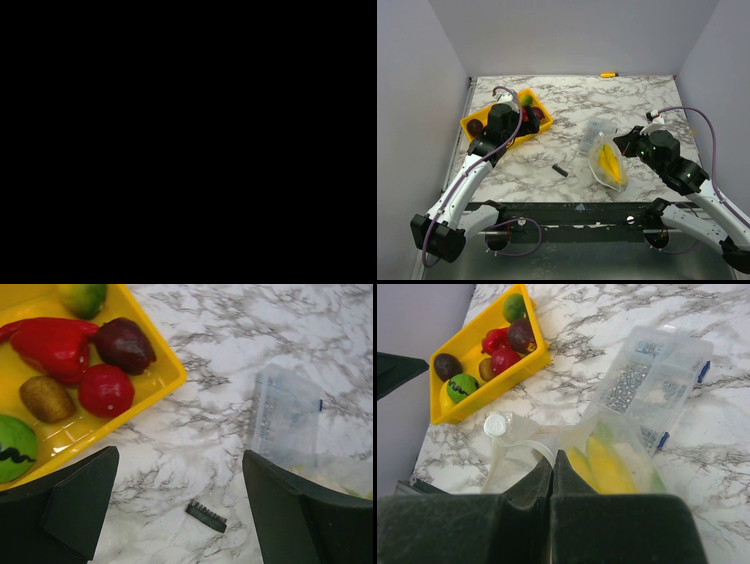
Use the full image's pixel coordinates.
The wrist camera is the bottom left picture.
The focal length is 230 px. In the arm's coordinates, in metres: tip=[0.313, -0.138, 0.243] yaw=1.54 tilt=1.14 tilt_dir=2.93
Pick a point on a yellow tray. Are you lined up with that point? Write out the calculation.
Yellow tray: pixel (175, 371)
Spot straight below the gripper: (132, 470)
Gap right in the image ≈ 0.047 m
Gap up in the image ≈ 0.145 m
Image right, in the arm's axes = (cos(yaw), sin(yaw)) = (cos(1.54), sin(1.54)) = (0.031, 1.000)
Image up, in the arm's axes = (-sin(yaw), cos(yaw)) = (-1.000, 0.031)
Move = gap right × image right + gap up × image up = 0.047 × (0.031, 1.000) + 0.145 × (-1.000, 0.031) = (-0.144, 0.051) m
Target = tip + move = (0.313, -0.138) + (-0.144, 0.051) = (0.169, -0.087) m
Distance to move = √((-0.144)² + 0.051²) = 0.153 m
Lined up (within 0.02 m)? 0.153 ≥ 0.02, so no
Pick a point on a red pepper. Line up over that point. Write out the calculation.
Red pepper: pixel (49, 342)
Spot straight below the gripper: (132, 470)
Gap right in the image ≈ -0.119 m
Gap up in the image ≈ 0.149 m
Image right, in the arm's axes = (cos(yaw), sin(yaw)) = (cos(1.54), sin(1.54)) = (0.031, 1.000)
Image up, in the arm's axes = (-sin(yaw), cos(yaw)) = (-1.000, 0.031)
Move = gap right × image right + gap up × image up = -0.119 × (0.031, 1.000) + 0.149 × (-1.000, 0.031) = (-0.153, -0.114) m
Target = tip + move = (0.313, -0.138) + (-0.153, -0.114) = (0.160, -0.252) m
Distance to move = √((-0.153)² + (-0.114)²) = 0.191 m
Lined up before the move (within 0.02 m)? 0.191 ≥ 0.02, so no
